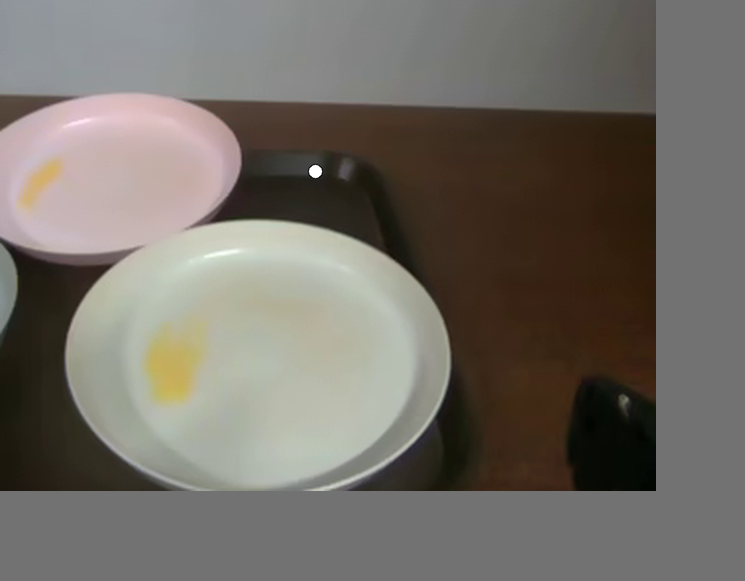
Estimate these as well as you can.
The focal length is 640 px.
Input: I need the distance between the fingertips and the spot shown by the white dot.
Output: 40.9 centimetres
